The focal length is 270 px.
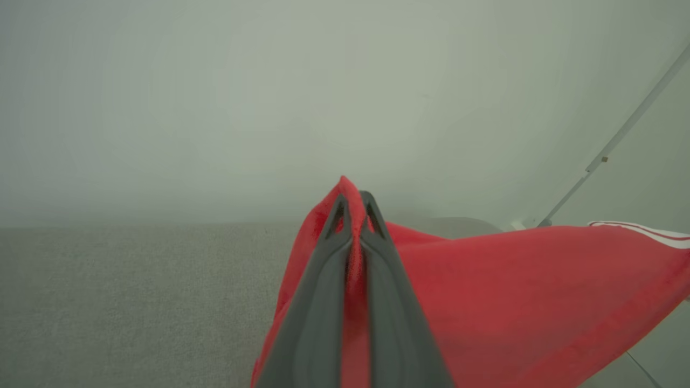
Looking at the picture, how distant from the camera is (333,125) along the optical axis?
46.5 cm

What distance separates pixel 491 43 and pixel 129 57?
0.55 metres

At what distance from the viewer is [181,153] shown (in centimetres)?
40.6

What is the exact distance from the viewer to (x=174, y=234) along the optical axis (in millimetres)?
331

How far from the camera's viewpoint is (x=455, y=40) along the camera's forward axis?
0.44 metres

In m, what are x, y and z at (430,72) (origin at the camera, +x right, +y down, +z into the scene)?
(0.151, -0.198, 0.462)

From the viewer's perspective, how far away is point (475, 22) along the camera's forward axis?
0.43 meters

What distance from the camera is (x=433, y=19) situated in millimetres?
411

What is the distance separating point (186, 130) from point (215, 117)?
47mm

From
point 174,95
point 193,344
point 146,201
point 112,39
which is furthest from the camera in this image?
point 146,201

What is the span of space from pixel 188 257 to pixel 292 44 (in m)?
0.31

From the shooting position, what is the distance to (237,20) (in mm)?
329

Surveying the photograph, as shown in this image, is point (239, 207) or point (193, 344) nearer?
point (193, 344)

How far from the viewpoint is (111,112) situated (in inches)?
13.04

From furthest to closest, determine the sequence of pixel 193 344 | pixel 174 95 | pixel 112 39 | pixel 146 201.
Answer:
pixel 146 201, pixel 174 95, pixel 112 39, pixel 193 344

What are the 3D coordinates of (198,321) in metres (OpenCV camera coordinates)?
(-0.140, 0.131, 0.248)

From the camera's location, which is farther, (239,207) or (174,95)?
(239,207)

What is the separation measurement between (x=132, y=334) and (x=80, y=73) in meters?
0.30

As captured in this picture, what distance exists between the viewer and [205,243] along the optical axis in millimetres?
331

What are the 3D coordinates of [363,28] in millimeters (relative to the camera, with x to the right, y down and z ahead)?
(29, -233, 390)

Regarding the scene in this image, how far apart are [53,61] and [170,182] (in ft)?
0.68

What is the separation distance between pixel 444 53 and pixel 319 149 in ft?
0.89

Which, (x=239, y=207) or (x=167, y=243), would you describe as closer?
(x=167, y=243)
